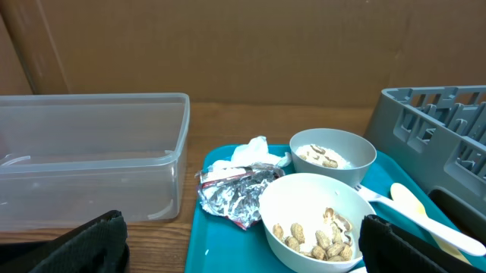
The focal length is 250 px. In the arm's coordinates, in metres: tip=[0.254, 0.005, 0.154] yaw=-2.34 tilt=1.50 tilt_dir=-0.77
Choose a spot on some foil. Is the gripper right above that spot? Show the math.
Foil: at (231, 186)
Spot straight below the gripper: below the picture
Offset right in the picture ≈ -0.009 m
Offset up in the picture ≈ 0.169 m
Picture right, in the arm's axes = (cos(yaw), sin(yaw)) = (cos(-2.34), sin(-2.34)) = (-0.696, -0.718)
Picture up, in the arm's axes = (-sin(yaw), cos(yaw)) = (0.718, -0.696)
Move = offset right × picture right + offset up × picture up = -0.009 × (-0.696, -0.718) + 0.169 × (0.718, -0.696) = (0.128, -0.111) m
Target = tip + move = (0.254, 0.005) + (0.128, -0.111) = (0.382, -0.106) m
Distance to move = √(0.128² + (-0.111)²) = 0.169 m
Lined up (within 0.02 m)? 0.169 ≥ 0.02, so no
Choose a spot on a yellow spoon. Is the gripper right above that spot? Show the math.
Yellow spoon: at (404, 197)
Spot straight below the gripper: below the picture
Offset right in the picture ≈ 0.219 m
Offset up in the picture ≈ 0.176 m
Picture right, in the arm's axes = (cos(yaw), sin(yaw)) = (cos(-2.34), sin(-2.34)) = (-0.696, -0.718)
Picture up, in the arm's axes = (-sin(yaw), cos(yaw)) = (0.718, -0.696)
Move = offset right × picture right + offset up × picture up = 0.219 × (-0.696, -0.718) + 0.176 × (0.718, -0.696) = (-0.026, -0.280) m
Target = tip + move = (0.254, 0.005) + (-0.026, -0.280) = (0.228, -0.275) m
Distance to move = √((-0.026)² + (-0.280)²) = 0.281 m
Lined up (within 0.02 m)? 0.281 ≥ 0.02, so no
